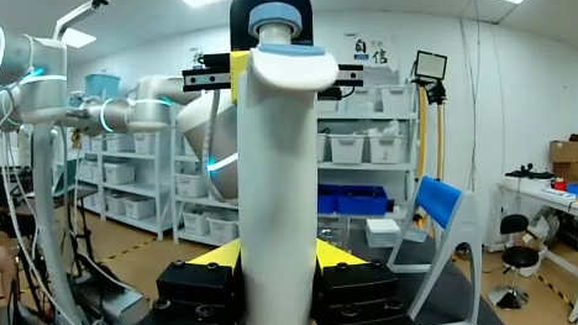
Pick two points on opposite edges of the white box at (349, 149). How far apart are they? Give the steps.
True size ≈ 25.1 cm
Edge pixels: (331, 149), (362, 149)
Size in pixels = 362 - 331 = 31 px
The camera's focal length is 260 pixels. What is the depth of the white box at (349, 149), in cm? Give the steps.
Distance from the camera = focal length · true size / size in pixels = 260 · 25.1 / 31 = 210.5 cm
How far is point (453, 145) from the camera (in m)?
2.31
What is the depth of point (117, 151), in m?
2.86
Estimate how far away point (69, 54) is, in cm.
337.4
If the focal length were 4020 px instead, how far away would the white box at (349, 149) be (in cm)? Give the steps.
Distance from the camera = focal length · true size / size in pixels = 4020 · 25.1 / 31 = 3254.9 cm
